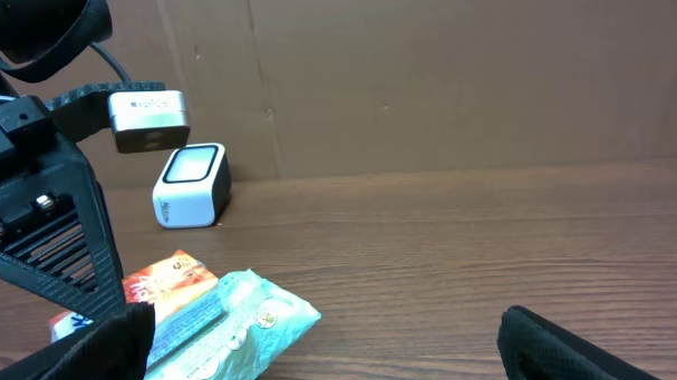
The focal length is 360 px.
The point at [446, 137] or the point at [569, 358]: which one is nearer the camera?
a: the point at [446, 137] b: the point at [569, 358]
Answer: b
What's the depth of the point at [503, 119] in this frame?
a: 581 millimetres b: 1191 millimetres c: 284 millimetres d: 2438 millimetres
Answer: a
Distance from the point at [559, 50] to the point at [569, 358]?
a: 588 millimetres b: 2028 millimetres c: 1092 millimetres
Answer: a
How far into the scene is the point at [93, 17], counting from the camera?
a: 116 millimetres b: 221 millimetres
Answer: b
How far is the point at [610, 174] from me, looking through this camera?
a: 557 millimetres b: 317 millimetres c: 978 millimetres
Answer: a
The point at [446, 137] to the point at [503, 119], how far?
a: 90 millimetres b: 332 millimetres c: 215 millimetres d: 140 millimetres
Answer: a
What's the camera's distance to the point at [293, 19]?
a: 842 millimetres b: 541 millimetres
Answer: b
